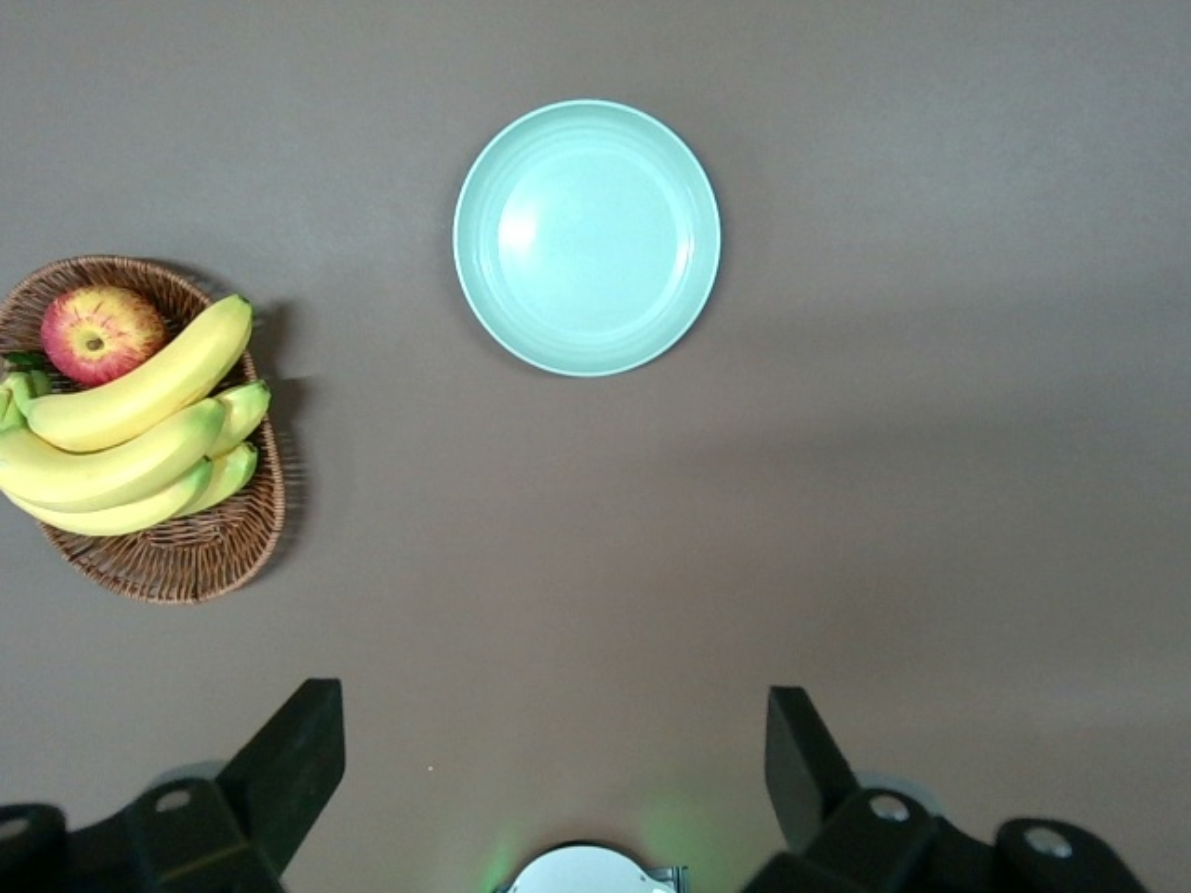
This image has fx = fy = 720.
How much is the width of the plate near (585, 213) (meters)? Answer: 0.198
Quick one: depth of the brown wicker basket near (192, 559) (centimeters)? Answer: 59.8
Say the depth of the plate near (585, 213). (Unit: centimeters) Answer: 55.1
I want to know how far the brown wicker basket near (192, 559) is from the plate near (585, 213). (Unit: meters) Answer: 0.430
